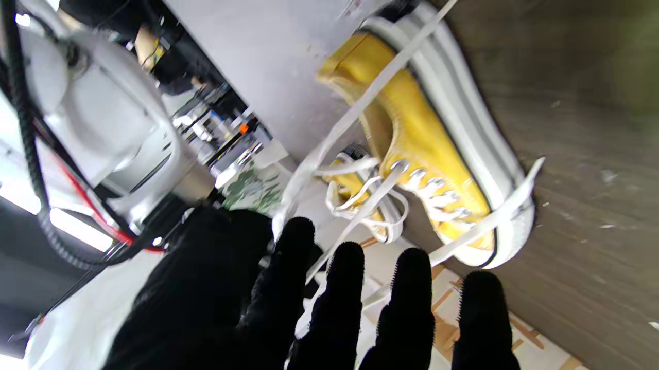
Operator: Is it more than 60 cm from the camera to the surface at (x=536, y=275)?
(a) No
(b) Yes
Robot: (a)
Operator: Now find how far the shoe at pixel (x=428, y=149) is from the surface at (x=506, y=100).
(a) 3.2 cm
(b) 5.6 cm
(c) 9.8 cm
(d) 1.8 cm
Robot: (b)
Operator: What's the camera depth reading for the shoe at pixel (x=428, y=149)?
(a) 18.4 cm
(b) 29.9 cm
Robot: (a)
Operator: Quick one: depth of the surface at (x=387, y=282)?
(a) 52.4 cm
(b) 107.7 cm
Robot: (a)
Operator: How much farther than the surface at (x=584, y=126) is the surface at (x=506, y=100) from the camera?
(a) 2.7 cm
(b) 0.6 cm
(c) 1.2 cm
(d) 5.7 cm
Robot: (a)
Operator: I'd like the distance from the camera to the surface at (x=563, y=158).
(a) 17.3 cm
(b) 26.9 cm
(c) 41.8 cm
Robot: (a)
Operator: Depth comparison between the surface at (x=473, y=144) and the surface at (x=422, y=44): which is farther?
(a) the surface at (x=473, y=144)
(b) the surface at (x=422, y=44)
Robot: (a)
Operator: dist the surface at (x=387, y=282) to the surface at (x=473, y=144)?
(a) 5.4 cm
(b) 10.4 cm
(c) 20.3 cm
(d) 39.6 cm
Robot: (d)
